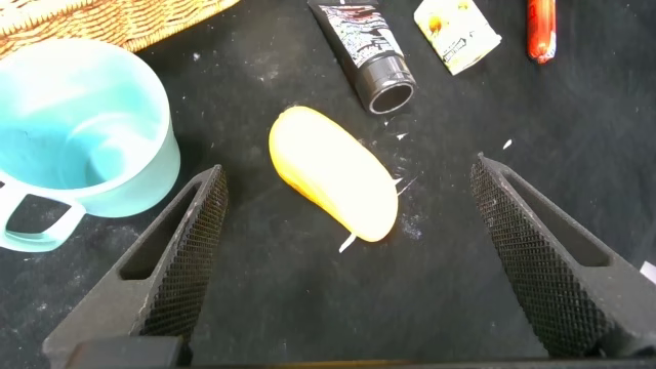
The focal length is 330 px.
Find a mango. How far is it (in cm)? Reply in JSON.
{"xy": [333, 185], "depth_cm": 23.6}
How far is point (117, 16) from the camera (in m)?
0.23
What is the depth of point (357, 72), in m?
0.29
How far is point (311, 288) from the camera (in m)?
0.25
